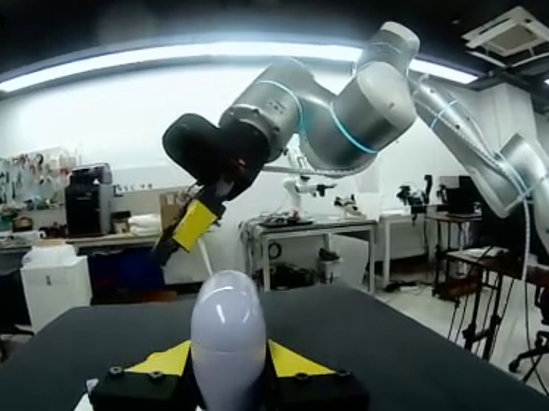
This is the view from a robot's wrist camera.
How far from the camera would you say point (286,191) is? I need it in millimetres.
2975
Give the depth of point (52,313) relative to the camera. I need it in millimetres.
1676
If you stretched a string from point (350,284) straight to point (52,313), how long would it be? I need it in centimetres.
261.1
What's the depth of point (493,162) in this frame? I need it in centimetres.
51.8
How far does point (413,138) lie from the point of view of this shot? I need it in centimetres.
351.5
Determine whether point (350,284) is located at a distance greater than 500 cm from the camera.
no
